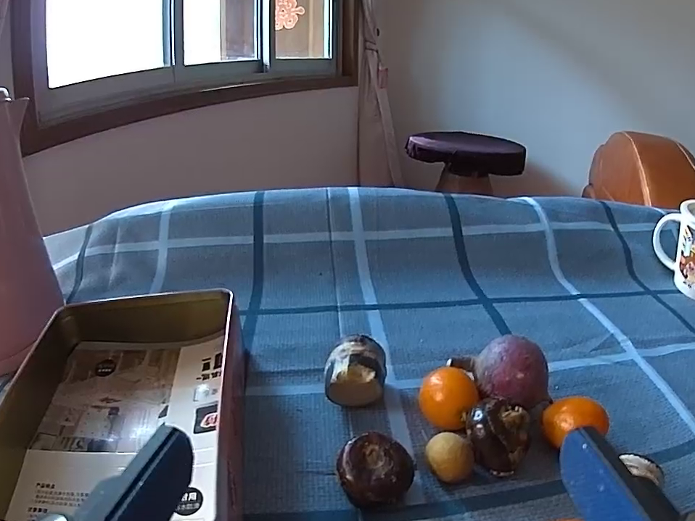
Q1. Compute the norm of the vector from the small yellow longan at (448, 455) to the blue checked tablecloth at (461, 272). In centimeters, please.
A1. approximately 25.9 centimeters

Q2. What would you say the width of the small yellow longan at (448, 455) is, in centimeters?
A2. approximately 2.5 centimeters

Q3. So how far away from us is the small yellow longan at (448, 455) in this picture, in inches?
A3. approximately 8.7 inches

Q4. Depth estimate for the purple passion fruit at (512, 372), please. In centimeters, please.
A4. approximately 25.0 centimeters

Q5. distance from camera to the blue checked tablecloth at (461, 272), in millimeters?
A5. approximately 449 millimeters

